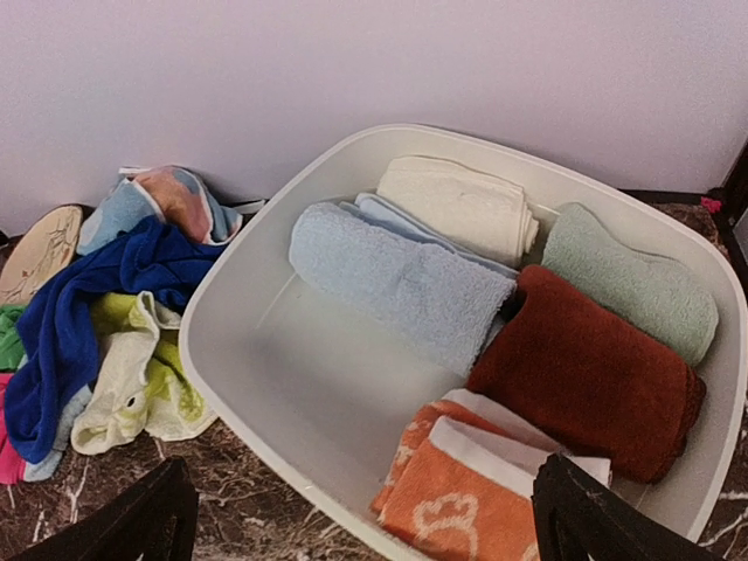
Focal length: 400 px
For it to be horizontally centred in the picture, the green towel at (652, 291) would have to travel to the left.
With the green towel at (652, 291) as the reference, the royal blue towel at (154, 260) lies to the left in the picture.
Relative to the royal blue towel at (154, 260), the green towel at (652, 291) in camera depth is closer.
